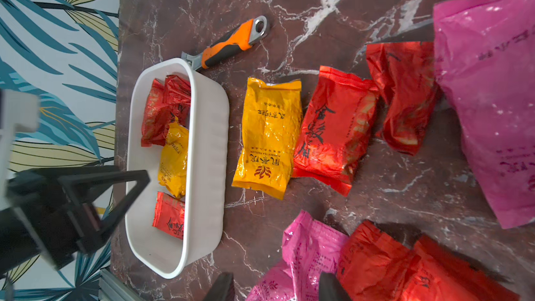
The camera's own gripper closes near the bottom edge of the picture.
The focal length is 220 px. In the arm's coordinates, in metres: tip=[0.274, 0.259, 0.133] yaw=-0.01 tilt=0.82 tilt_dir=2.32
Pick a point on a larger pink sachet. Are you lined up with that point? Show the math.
Larger pink sachet: pixel (520, 101)
Going straight down, the gripper lands at: (353, 235)
Error right in the picture ≈ 0.094 m
Error up in the picture ≈ 0.079 m
Picture right, in the arm's axes = (cos(yaw), sin(yaw)) = (cos(-0.01), sin(-0.01)) = (1.000, -0.010)
Picture up, in the arm's axes = (-sin(yaw), cos(yaw)) = (0.010, 1.000)
Move = error right * picture right + error up * picture up = 0.094 * (1.000, -0.010) + 0.079 * (0.010, 1.000) = (0.095, 0.078) m
Goal = tip + move = (0.274, 0.259) + (0.095, 0.078) = (0.369, 0.337) m
Distance to move = sqrt(0.095^2 + 0.078^2) = 0.123 m
Lined up (within 0.02 m)? 0.123 >= 0.02, so no
